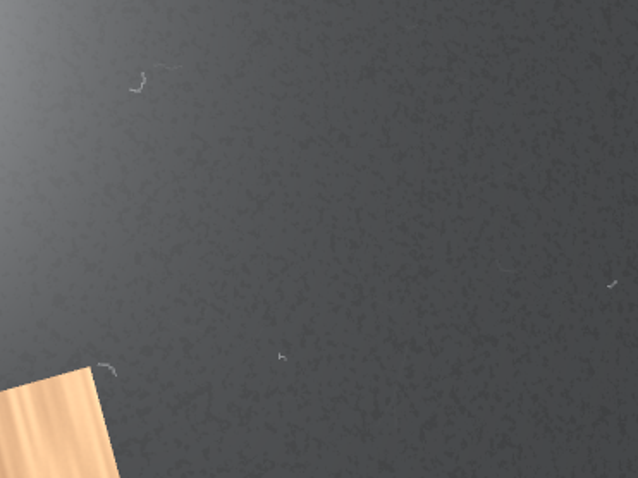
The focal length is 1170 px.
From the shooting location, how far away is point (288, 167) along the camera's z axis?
286 mm

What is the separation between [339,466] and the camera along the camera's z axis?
27.6 cm

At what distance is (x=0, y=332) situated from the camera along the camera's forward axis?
0.821 ft

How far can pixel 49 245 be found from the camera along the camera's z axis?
0.258 m

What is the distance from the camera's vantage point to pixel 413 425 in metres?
0.286

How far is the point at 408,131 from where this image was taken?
0.991 feet

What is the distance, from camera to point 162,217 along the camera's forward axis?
0.270 m
